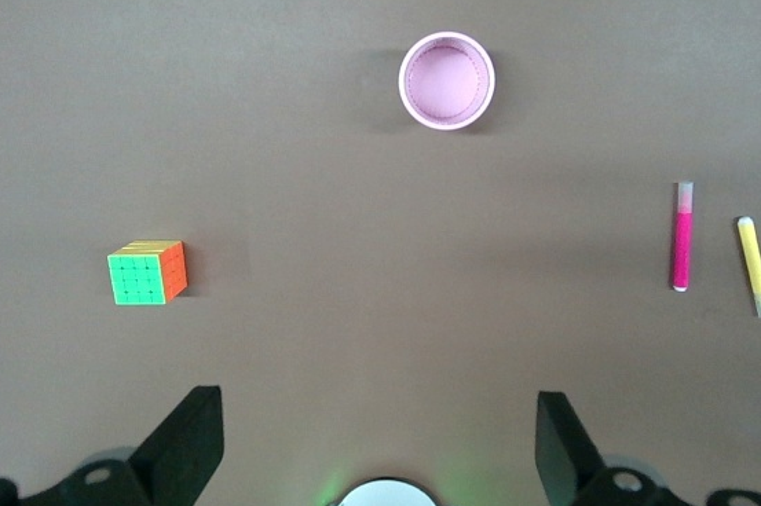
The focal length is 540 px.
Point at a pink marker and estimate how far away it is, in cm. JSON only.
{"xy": [686, 189], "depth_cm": 61.2}
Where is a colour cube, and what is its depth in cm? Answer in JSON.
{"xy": [147, 271], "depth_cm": 59.4}
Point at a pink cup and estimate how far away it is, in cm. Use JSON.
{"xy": [446, 72], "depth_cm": 58.5}
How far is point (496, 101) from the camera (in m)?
0.597
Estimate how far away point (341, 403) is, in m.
0.695
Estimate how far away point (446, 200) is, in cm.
62.6
